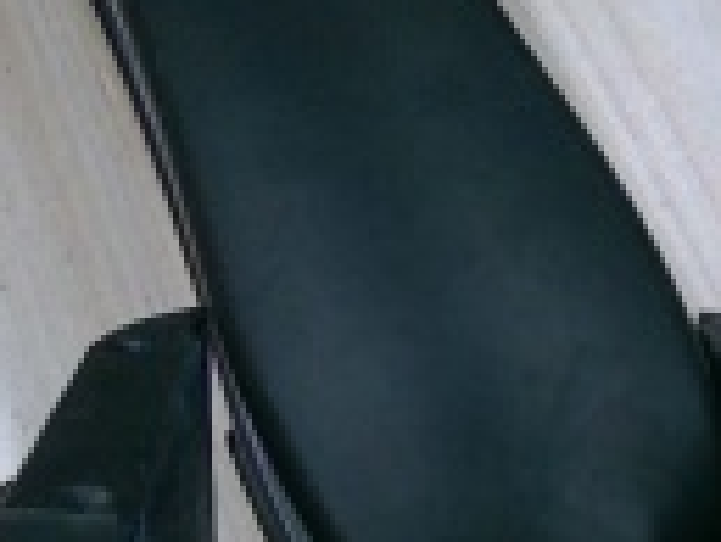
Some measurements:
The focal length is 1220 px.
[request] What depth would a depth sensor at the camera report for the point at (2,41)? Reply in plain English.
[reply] Looks like 21cm.
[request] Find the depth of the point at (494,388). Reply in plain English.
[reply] About 10cm.
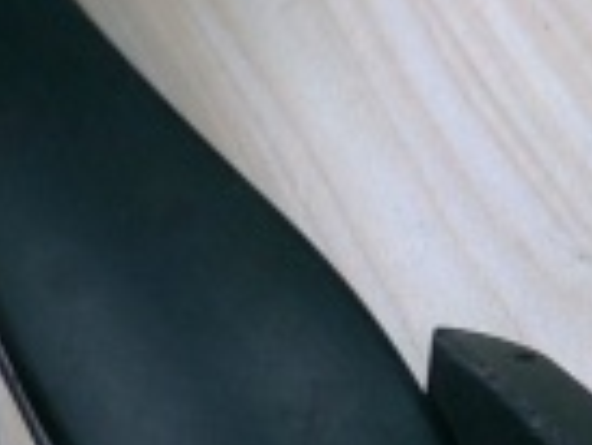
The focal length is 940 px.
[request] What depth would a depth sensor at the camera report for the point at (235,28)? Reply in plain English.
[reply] Looks like 23cm.
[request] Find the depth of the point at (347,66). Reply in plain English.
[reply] About 22cm.
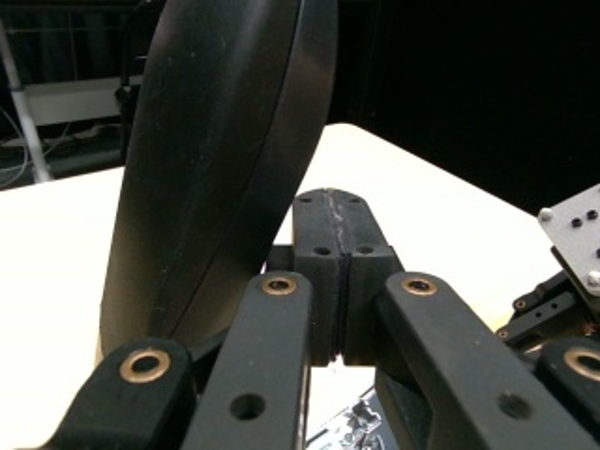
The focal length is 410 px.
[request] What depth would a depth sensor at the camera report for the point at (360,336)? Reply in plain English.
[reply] Looks like 9cm.
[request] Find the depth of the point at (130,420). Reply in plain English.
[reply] About 5cm.
